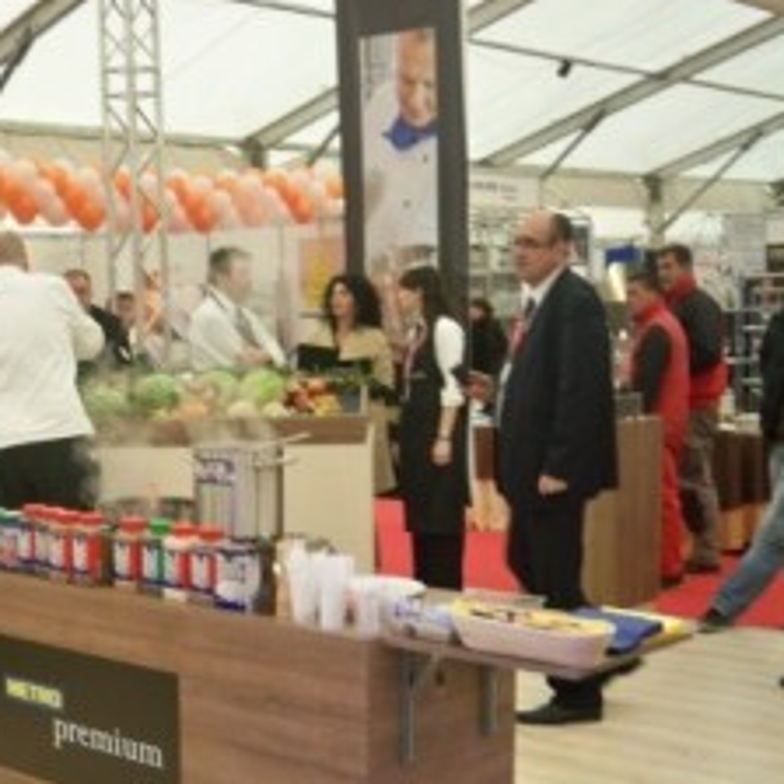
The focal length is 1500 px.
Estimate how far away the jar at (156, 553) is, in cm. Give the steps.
Edge pixels: (156, 519), (150, 588)
Physical size ≈ 17.1 cm
Size in pixels = √((156 − 150)² + (588 − 519)²) = 69 px
Depth = focal length × physical size ÷ size in pixels = 1500 × 17.1 ÷ 69 = 371.7 cm
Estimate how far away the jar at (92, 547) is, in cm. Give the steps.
Edge pixels: (91, 512), (91, 582)
Physical size ≈ 18.2 cm
Size in pixels = 582 − 512 = 70 px
Depth = focal length × physical size ÷ size in pixels = 1500 × 18.2 ÷ 70 = 390.0 cm
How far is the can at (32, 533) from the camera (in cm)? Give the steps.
Edge pixels: (33, 504), (35, 568)
Physical size ≈ 17.4 cm
Size in pixels = √((35 − 33)² + (568 − 504)²) = 64 px
Depth = focal length × physical size ÷ size in pixels = 1500 × 17.4 ÷ 64 = 407.8 cm
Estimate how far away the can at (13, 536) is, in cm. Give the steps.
Edge pixels: (14, 510), (14, 569)
Physical size ≈ 16.2 cm
Size in pixels = 569 − 510 = 59 px
Depth = focal length × physical size ÷ size in pixels = 1500 × 16.2 ÷ 59 = 411.9 cm
